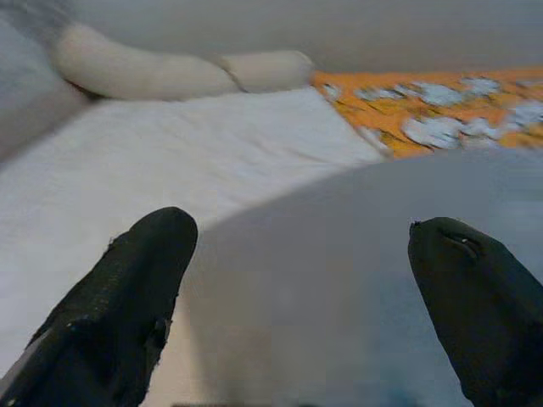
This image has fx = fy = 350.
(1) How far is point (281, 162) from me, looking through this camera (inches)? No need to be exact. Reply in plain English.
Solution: It's 25 inches away.
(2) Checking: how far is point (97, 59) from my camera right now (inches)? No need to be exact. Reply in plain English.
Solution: 37 inches from the camera.
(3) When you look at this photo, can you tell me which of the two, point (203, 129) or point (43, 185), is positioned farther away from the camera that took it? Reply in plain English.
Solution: That would be point (203, 129).
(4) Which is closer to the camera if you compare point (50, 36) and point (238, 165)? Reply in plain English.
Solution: Closer: point (238, 165)
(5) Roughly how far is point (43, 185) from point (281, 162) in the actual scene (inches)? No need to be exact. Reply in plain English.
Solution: They're about 16 inches apart.
